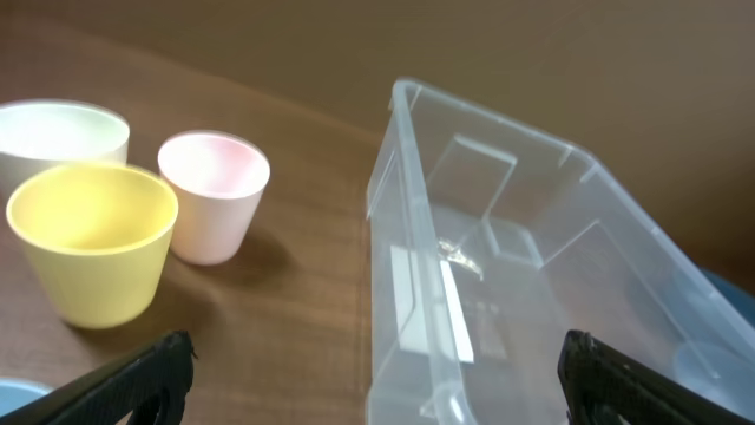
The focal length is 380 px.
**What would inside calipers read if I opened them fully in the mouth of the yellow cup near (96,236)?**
Approx. 0.07 meters.

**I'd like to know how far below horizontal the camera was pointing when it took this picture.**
Approx. 35°.

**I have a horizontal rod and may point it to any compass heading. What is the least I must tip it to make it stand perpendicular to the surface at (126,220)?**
Approx. 6°.

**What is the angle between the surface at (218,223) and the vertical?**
Approx. 9°.

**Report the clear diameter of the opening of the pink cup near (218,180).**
Approx. 0.07 meters.

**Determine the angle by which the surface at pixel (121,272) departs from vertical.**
Approx. 6°.

